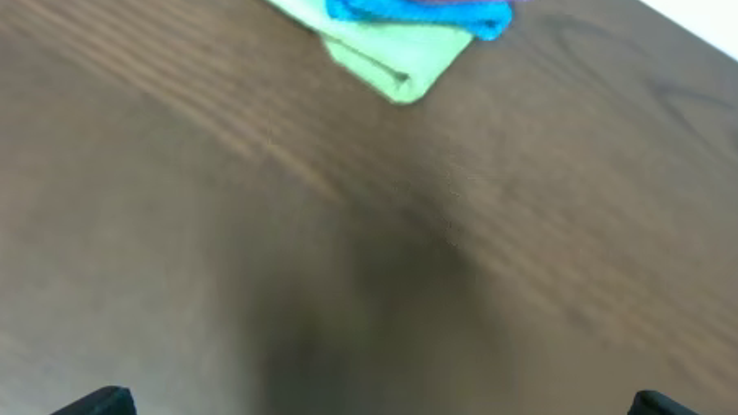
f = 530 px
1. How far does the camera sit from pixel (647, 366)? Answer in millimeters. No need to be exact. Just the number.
350
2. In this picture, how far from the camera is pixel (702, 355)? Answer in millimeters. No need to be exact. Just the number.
368
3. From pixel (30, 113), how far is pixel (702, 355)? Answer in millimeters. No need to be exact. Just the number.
461
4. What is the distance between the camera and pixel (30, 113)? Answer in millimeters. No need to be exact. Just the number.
295
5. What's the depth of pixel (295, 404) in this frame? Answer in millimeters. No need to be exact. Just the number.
274
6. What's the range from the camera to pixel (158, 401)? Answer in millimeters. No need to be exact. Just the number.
256
